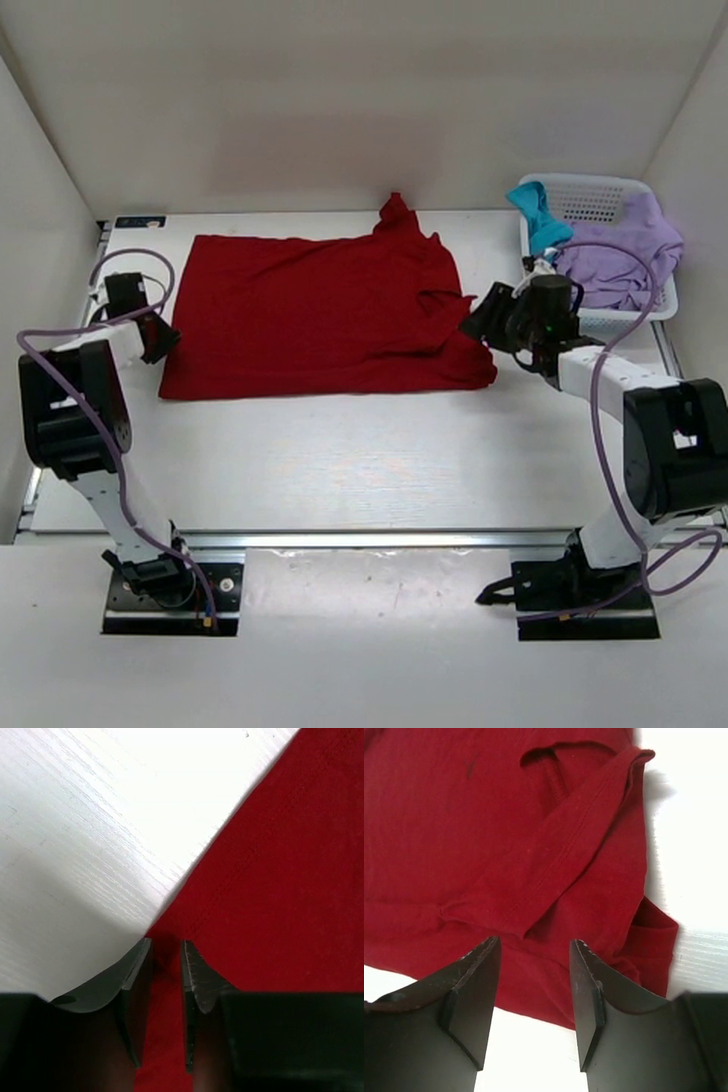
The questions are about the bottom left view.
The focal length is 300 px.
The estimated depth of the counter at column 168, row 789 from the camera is 0.142 meters.
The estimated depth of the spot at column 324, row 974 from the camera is 0.203 meters.
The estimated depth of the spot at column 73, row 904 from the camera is 0.142 meters.
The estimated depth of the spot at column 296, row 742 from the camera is 0.155 meters.
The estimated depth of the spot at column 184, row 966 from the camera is 0.124 meters.
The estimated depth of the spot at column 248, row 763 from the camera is 0.150 meters.
